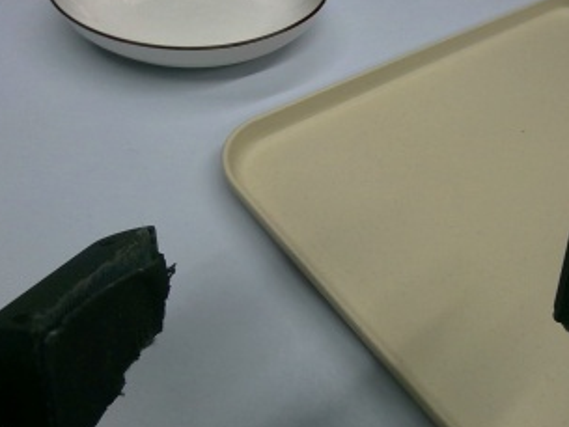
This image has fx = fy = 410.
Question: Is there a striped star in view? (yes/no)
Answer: No

Question: Order the bowl @ 189,23 and the spot at pixel 349,230 by distance to the camera: which is closest?
Answer: The spot at pixel 349,230

Question: The spot at pixel 314,213 or the spot at pixel 133,377, farther from camera?
Answer: The spot at pixel 314,213

